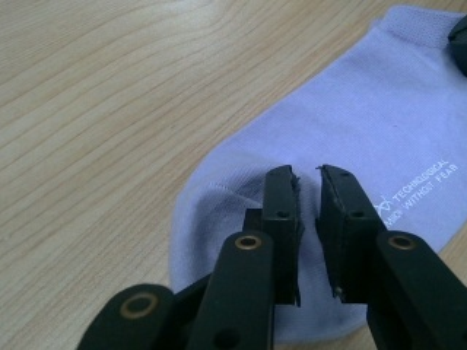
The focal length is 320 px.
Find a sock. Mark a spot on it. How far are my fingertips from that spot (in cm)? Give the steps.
Where the fingertips would meet: pixel (301, 196), depth ≈ 11.4 cm
Sock: pixel (429, 130), depth ≈ 12.2 cm
Ahead = object depth − fingertip depth = 12.2 − 11.4 = 0.8 cm
Right of the fingertips ≈ 5.1 cm
Down from the fingertips ≈ -2.5 cm
Distance = √(ahead² + right² + down²) = √(0.8² + 5.1² + (-2.5)²) = 5.7 cm
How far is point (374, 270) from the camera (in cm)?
7.1
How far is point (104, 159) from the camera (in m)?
0.125
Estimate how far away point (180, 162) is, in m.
0.126
